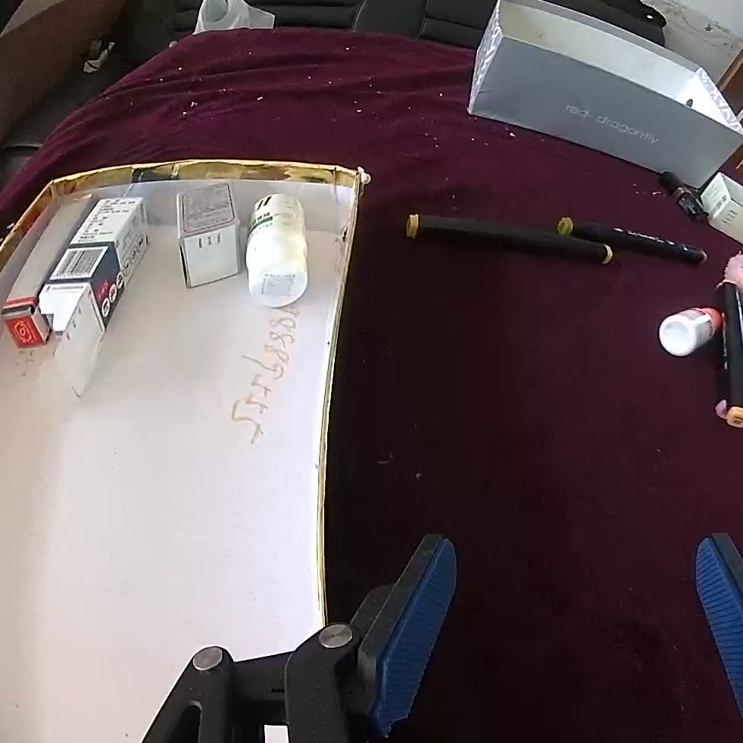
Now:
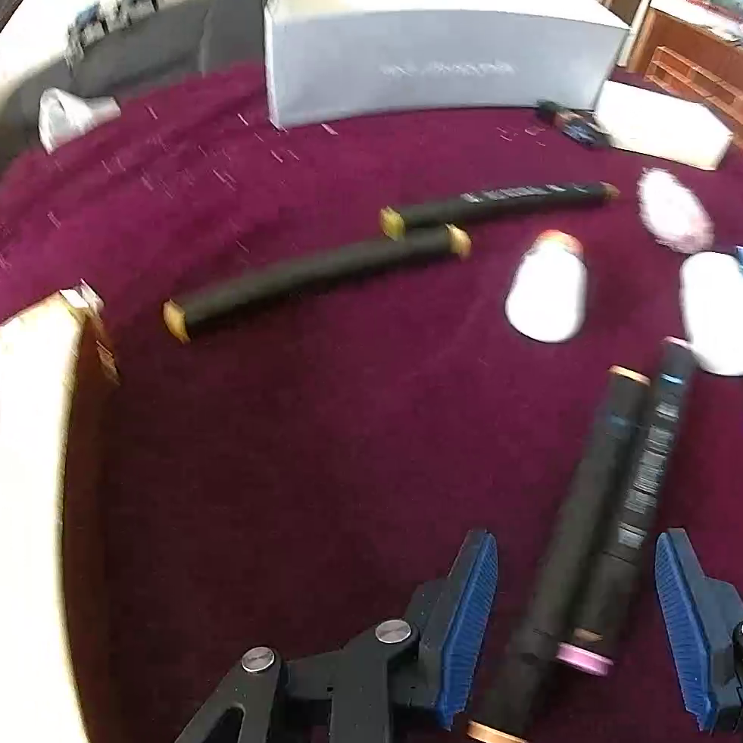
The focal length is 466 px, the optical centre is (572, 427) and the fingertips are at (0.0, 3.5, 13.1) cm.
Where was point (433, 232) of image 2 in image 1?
[592, 243]
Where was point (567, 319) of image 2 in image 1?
[687, 342]
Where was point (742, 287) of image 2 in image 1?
out of view
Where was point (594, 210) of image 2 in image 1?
[691, 266]
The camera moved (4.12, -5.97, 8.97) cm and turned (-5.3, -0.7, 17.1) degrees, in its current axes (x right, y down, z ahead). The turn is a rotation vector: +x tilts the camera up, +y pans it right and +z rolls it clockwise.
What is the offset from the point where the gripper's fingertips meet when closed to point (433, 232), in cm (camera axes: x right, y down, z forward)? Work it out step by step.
Same point in image 1: (592, 243)
Lens distortion: too large to triangulate
Estimated depth: about 20.3 cm
Right of the camera: about -6.7 cm
Down from the camera: about -9.4 cm
Offset = (right, down, depth) - fingertips = (-6.7, -9.4, 20.3) - (0.0, 3.5, 13.1) = (-6.7, -12.9, 7.2) cm
Between the fingers? no
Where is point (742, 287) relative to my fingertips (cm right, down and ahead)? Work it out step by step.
Same point in image 1: out of view, so can't triangulate
Estimated depth: about 21.0 cm
Right of the camera: about 8.4 cm
Down from the camera: about -6.9 cm
Offset = (right, down, depth) - fingertips = (8.4, -6.9, 21.0) - (0.0, 3.5, 13.1) = (8.4, -10.4, 7.9) cm
Between the fingers? no
